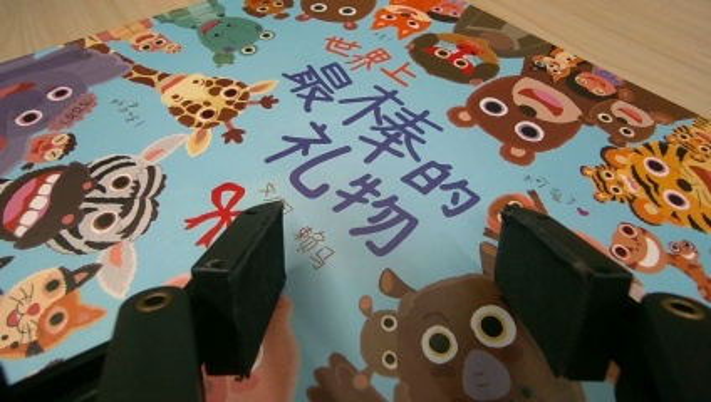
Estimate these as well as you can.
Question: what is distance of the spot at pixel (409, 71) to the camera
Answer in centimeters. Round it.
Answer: approximately 16 centimeters

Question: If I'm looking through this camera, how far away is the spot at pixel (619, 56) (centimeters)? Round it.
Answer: approximately 23 centimeters

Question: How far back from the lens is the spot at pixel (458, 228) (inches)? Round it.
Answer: approximately 5 inches

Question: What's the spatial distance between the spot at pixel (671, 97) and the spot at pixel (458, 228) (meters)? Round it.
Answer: approximately 0.18 meters

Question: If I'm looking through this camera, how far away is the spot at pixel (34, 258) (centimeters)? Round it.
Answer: approximately 11 centimeters

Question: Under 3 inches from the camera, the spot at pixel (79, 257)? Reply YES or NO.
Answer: NO

